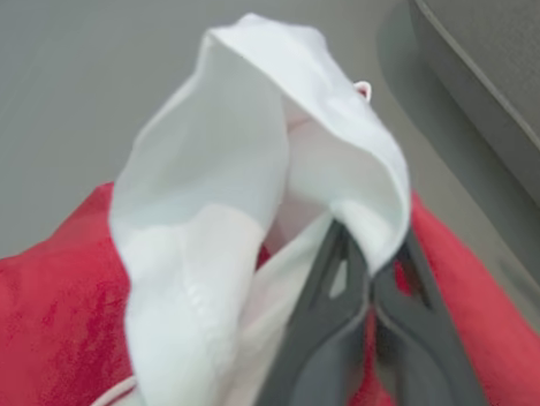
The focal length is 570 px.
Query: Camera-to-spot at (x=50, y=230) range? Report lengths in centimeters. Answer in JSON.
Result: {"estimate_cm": 45.2}
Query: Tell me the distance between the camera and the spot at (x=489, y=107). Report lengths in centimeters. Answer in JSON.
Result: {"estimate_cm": 43.3}
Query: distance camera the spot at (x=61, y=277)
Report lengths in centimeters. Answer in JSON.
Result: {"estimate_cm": 26.2}
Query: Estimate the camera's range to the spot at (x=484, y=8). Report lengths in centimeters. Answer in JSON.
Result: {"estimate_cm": 39.3}
